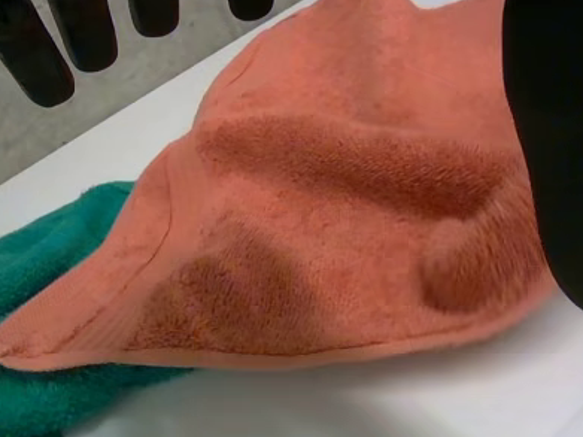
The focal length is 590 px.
Of point x=99, y=372 and point x=342, y=12, which lies nearer to the camera?
Point x=99, y=372.
the depth at point x=531, y=373?
7.9 inches.
Looking at this photo, would you say point x=157, y=75 is nearer to the camera than point x=410, y=373?
No.
